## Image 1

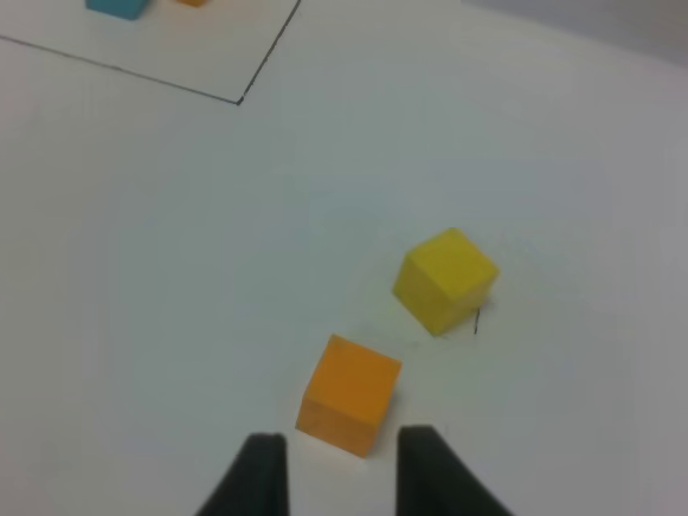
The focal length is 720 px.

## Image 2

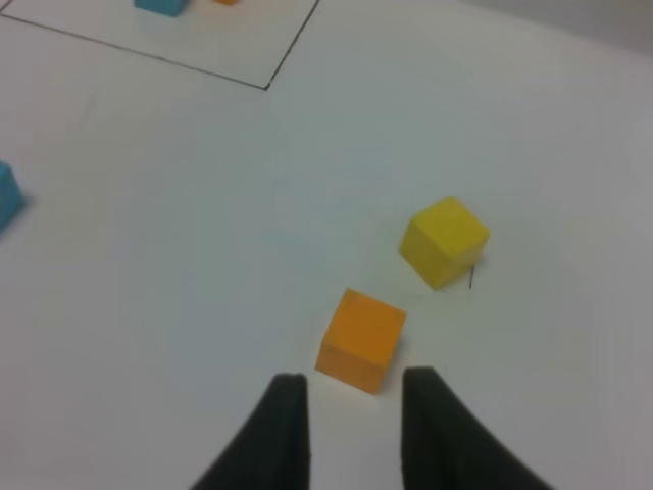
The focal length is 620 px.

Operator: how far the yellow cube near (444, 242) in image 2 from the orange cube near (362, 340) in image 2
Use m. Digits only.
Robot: 0.094
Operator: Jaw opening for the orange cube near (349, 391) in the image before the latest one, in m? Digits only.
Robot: 0.040
